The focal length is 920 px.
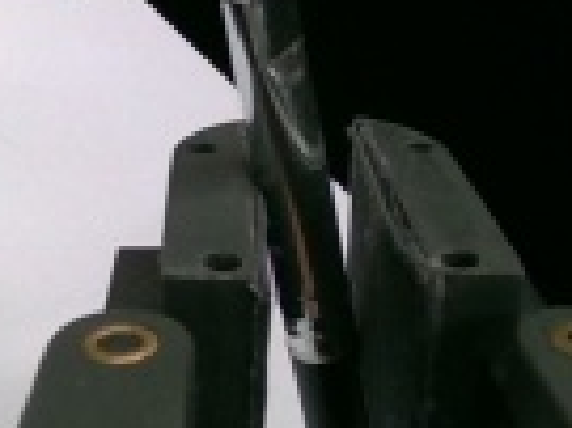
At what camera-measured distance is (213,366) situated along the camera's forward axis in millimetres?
80

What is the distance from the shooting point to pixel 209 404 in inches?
3.20

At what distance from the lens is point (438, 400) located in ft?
0.258

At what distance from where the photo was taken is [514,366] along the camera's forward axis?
7.4cm

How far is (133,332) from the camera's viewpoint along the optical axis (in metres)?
0.072

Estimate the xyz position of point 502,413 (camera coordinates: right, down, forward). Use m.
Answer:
(0.017, 0.016, 0.078)

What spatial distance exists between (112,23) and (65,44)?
0.057 meters

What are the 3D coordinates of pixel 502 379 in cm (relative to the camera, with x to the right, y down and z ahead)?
(1.7, 1.3, 7.6)

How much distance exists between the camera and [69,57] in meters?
0.472

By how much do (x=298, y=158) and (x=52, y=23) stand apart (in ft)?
1.440

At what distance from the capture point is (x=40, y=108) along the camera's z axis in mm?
418

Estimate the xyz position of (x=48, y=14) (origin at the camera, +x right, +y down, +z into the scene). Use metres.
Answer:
(-0.132, -0.111, 0.496)

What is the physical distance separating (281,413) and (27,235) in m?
0.117

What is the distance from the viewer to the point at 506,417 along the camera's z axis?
77 millimetres

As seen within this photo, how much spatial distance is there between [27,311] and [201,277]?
0.253 metres

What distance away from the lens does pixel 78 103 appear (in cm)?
43.9
